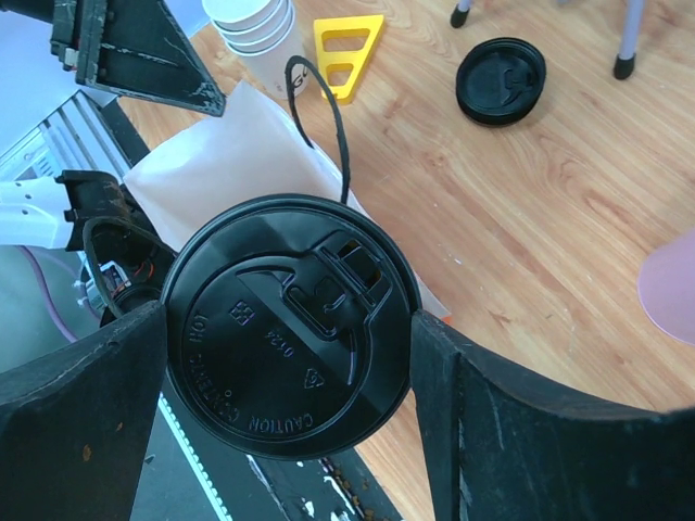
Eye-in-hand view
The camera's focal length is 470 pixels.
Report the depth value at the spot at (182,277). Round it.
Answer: about 14 cm
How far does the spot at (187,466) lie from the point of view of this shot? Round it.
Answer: about 52 cm
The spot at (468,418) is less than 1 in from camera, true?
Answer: no
